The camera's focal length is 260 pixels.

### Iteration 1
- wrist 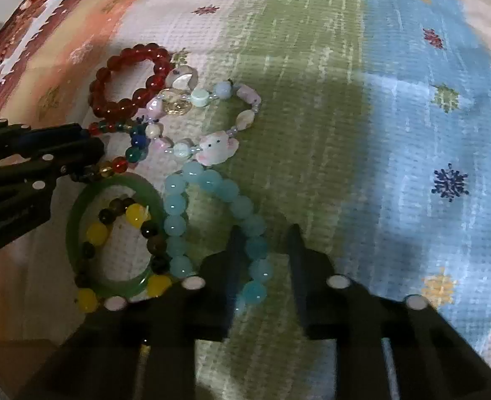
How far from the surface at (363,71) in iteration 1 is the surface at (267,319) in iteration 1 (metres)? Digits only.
0.153
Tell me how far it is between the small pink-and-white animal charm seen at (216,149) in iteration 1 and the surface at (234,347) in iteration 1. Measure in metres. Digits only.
0.104

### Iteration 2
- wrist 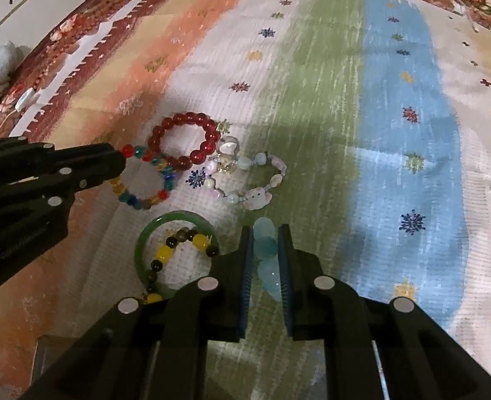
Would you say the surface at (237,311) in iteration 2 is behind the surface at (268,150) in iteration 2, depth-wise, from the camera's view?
No.
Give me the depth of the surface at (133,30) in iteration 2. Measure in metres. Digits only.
0.374

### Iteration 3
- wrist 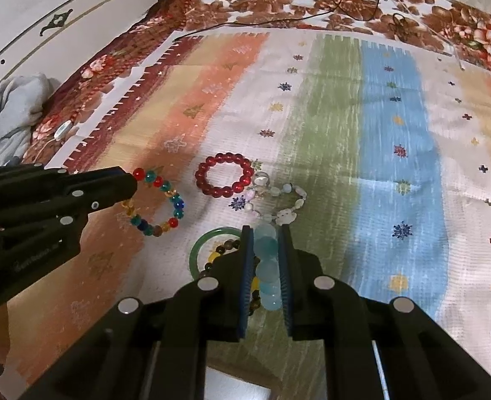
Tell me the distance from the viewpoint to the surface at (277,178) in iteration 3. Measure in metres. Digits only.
0.313
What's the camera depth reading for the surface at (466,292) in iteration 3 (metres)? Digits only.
0.188

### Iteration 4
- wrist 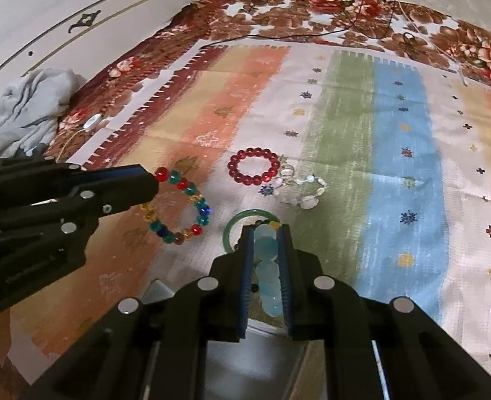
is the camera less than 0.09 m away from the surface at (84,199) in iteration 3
No.
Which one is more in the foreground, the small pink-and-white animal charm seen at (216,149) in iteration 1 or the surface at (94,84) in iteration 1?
small pink-and-white animal charm seen at (216,149) in iteration 1
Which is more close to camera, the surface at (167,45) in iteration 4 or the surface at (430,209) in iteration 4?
surface at (430,209) in iteration 4
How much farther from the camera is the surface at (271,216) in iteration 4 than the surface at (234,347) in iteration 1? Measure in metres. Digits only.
0.202
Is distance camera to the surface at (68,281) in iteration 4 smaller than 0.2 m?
No.
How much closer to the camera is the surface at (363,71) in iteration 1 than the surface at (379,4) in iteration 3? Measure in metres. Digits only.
0.416
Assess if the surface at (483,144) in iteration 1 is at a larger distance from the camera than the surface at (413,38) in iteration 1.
No.
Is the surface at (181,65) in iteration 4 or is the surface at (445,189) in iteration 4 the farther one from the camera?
surface at (181,65) in iteration 4
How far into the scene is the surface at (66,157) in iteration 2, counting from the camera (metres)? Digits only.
0.126
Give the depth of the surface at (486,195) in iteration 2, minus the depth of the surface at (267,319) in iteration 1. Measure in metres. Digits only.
0.056
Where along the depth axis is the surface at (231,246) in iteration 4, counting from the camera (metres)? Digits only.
0.301
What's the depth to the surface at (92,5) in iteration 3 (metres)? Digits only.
0.622
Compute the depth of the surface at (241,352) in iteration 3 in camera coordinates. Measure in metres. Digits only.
0.216
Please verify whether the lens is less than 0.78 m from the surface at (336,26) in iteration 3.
Yes.
